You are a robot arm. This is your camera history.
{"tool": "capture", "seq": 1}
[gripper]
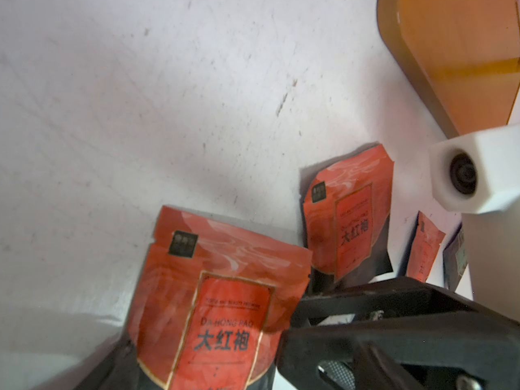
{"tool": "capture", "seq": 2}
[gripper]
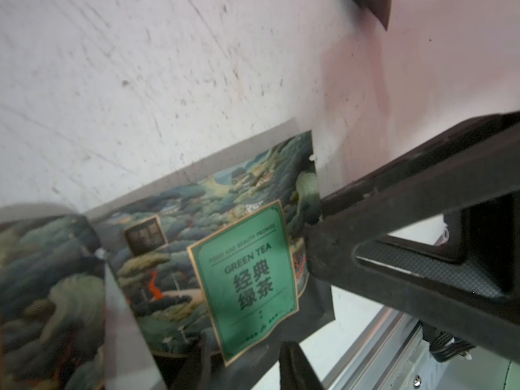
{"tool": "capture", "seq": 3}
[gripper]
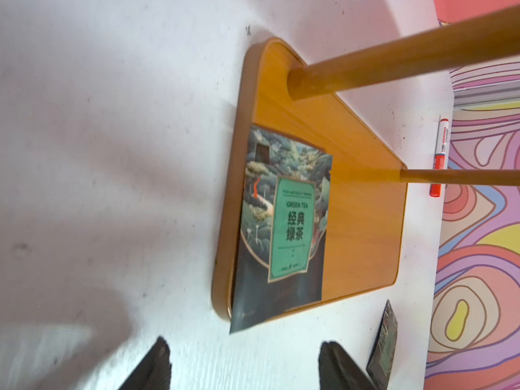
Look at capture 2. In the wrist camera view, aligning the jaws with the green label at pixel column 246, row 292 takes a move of 0.0 cm to the right and 1.4 cm up.
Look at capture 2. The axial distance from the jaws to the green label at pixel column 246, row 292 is 1.4 cm.
